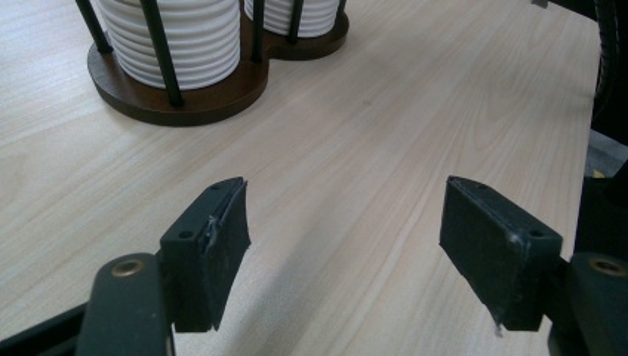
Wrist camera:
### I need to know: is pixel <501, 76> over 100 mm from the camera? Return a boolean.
True

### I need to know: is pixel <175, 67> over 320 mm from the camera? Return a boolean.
False

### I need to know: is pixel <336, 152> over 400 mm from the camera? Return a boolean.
False

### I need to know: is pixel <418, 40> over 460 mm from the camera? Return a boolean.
False

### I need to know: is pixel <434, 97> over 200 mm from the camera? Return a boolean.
True

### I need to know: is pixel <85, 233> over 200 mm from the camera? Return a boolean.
False

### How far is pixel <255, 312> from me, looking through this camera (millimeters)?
About 131 mm

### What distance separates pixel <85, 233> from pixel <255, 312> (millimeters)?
About 81 mm

